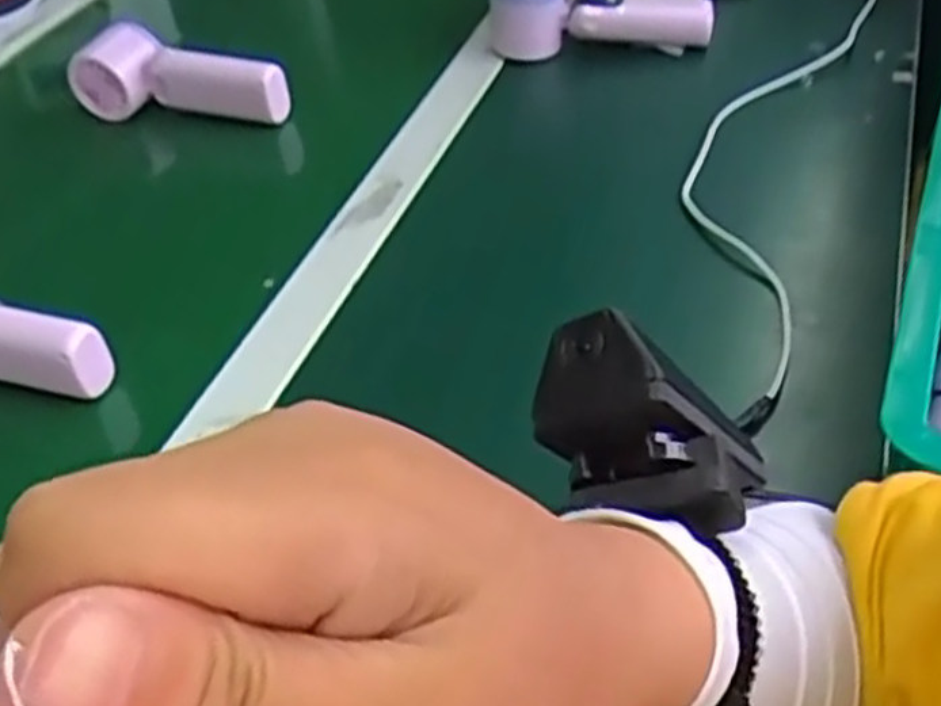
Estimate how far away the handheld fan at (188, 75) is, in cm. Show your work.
Endpoints: (67, 70), (285, 74)
Real size: about 16.5 cm
Apparent size = sqrt((285 - 67)^2 + (74 - 70)^2) = 218 px
Focal length: about 1050 px
Depth = focal length * real size / apparent size = 1050 * 16.5 / 218 = 79.5 cm
